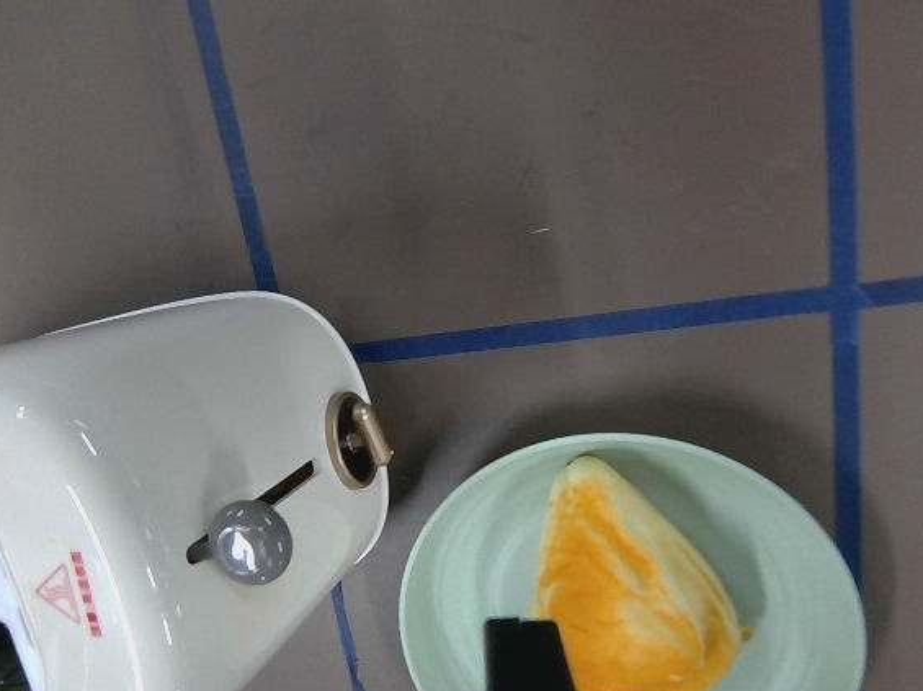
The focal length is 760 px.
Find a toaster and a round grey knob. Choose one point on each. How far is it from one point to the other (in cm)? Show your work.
Toaster: at (164, 474), depth ≈ 20.7 cm
Round grey knob: at (252, 546), depth ≈ 20.6 cm
Difference across the image ≈ 3.1 cm
Depth difference = 20.7 − 20.6 = 0.1 cm
Straight-line distance = √(difference across the image² + depth difference²) = √(3.1² + 0.1²) = 3.1 cm
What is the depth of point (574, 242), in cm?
30.8
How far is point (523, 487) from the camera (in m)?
0.339
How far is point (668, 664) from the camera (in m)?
0.300
